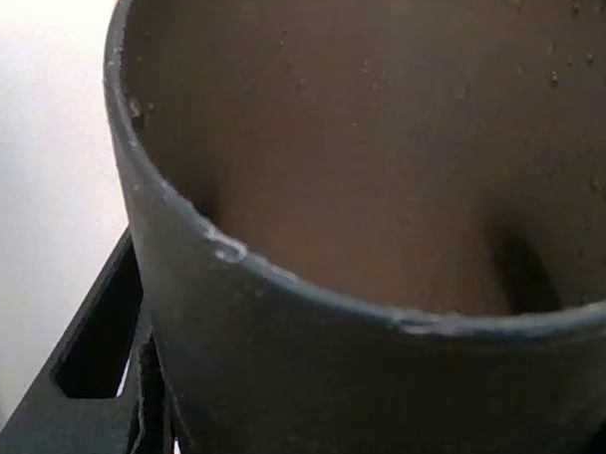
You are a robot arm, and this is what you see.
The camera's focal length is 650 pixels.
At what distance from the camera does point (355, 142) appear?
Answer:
12.0 cm
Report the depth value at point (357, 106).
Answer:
11.7 cm
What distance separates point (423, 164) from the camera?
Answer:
11.9 cm
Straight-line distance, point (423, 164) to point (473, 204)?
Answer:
1.2 cm
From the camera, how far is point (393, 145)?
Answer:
11.9 cm
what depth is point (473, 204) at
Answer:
11.7 cm
